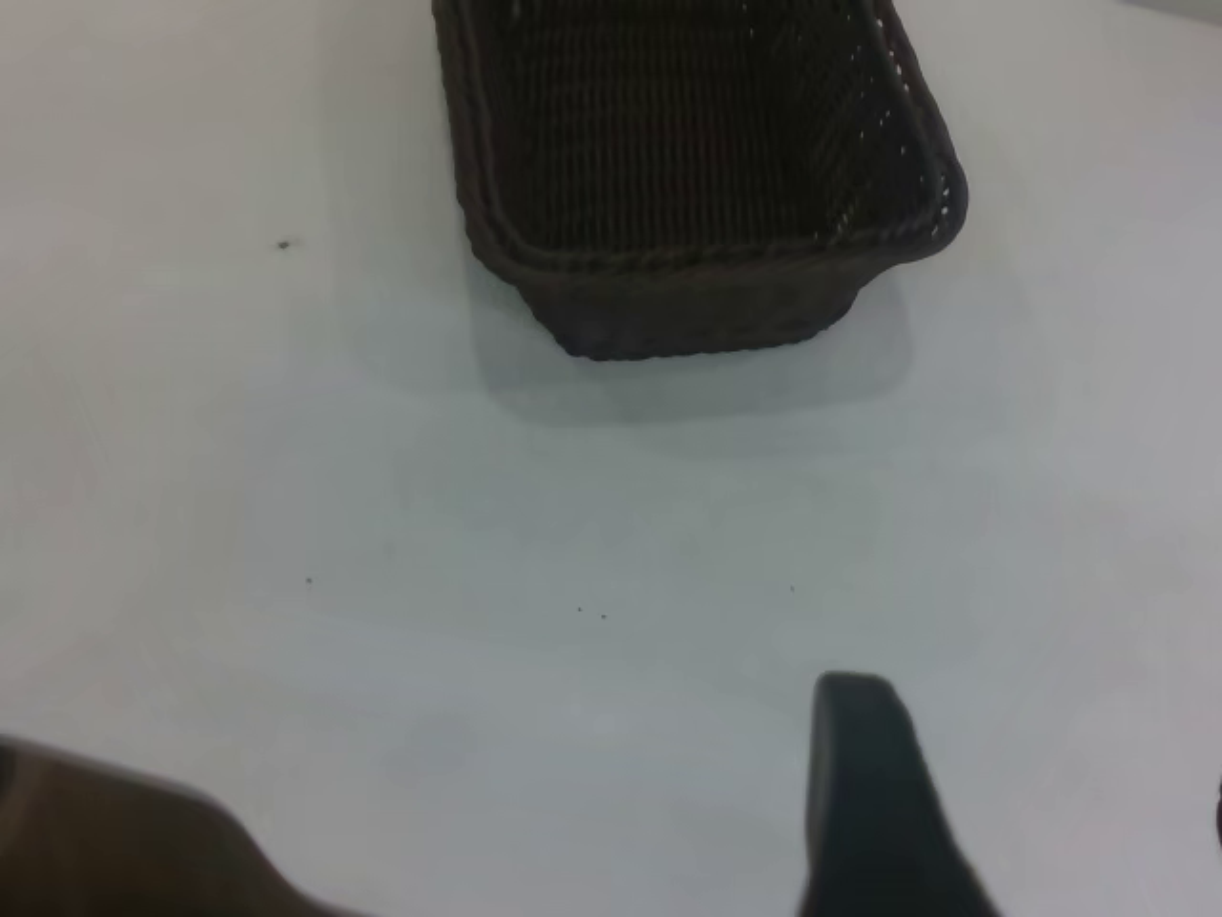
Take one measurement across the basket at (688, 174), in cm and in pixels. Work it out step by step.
Physical size: about 19.7 cm
Edges: (455, 180), (965, 180)
Apparent size = 965 - 455 = 510 px
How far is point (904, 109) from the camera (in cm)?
47.7
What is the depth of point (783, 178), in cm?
58.0
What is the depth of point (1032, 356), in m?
0.55
